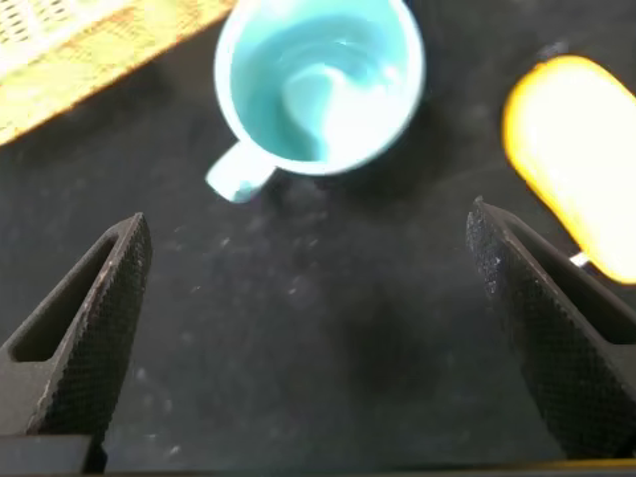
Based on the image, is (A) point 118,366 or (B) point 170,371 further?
(B) point 170,371

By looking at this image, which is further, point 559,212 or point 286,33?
point 559,212

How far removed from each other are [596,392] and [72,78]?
0.899 feet

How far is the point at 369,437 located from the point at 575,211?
0.179 m

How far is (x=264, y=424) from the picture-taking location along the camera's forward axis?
0.279 meters

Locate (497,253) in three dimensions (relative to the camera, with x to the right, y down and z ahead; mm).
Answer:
(43, 4, 108)

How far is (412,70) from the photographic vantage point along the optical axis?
16.8 centimetres

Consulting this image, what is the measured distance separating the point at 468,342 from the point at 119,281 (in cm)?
23.0

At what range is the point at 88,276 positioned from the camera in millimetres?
90

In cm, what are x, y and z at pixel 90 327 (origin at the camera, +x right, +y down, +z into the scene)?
(-4.4, 1.7, 7.9)

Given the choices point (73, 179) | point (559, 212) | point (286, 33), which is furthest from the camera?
point (73, 179)

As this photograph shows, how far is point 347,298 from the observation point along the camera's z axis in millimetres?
271

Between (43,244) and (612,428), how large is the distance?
1.008 feet

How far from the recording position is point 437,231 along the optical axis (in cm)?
26.7

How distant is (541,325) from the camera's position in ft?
0.304

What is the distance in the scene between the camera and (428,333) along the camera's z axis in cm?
27.1

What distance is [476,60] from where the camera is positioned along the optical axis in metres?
0.258

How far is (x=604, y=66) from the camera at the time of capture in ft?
0.844

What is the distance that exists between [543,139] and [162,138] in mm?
216

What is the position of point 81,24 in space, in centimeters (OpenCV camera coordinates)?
(-11.5, -10.4, 19.5)

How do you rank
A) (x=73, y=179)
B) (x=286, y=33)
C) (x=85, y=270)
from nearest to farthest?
(x=85, y=270)
(x=286, y=33)
(x=73, y=179)

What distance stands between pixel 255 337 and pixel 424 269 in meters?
0.114

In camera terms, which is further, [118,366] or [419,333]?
[419,333]
